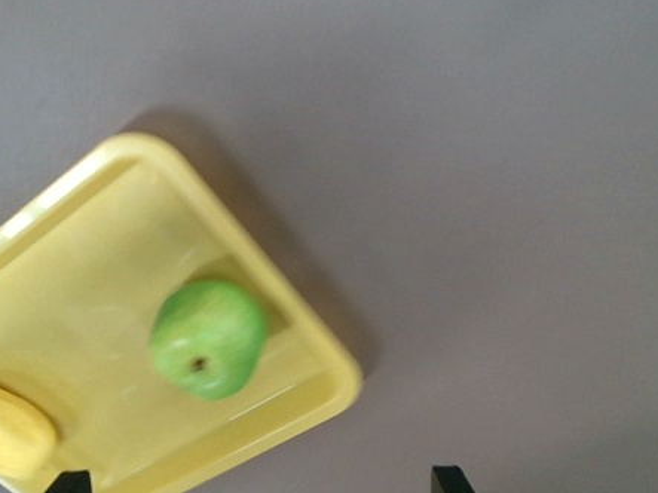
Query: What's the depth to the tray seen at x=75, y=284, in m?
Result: about 0.421 m
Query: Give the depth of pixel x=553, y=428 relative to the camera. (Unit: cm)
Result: about 49.1 cm
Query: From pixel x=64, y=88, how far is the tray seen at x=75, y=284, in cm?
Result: about 14.5 cm
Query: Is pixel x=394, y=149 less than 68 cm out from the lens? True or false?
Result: true
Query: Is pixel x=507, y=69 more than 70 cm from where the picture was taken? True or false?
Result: false
